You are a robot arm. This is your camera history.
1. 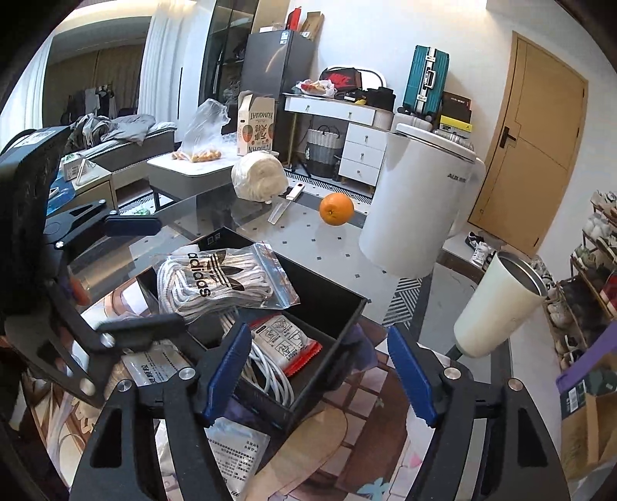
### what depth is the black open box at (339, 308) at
Around 214 millimeters.

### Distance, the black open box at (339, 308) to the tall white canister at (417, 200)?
Around 189 millimeters.

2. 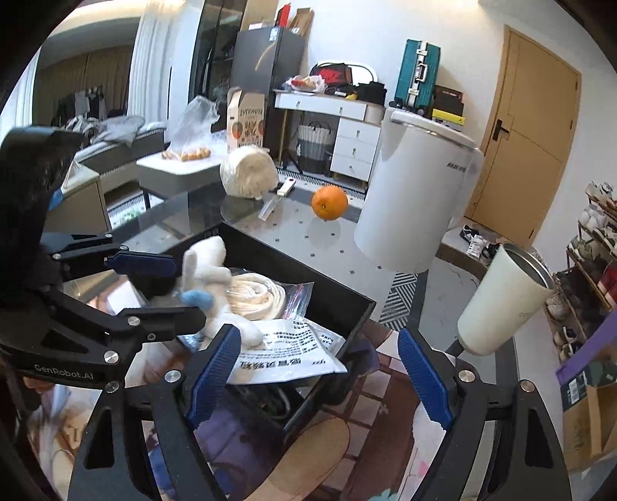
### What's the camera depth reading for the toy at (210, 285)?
Around 156 millimeters.

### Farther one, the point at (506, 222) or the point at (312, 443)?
The point at (506, 222).

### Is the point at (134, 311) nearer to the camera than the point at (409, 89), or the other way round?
The point at (134, 311).

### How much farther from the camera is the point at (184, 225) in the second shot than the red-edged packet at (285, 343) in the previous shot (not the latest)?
146 millimeters.

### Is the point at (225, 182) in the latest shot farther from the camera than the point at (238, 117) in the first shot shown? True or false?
False.

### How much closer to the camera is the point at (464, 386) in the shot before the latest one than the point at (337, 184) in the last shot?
1842 millimeters.

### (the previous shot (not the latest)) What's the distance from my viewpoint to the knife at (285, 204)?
Around 482 millimeters.

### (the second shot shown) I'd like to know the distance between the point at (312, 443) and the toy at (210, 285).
Around 143 millimeters.

